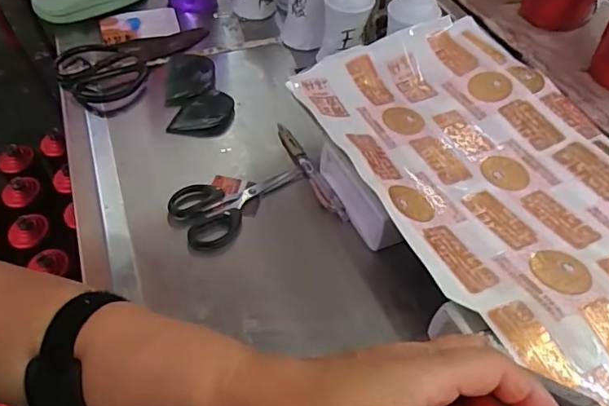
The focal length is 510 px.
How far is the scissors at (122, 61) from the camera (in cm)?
62.5
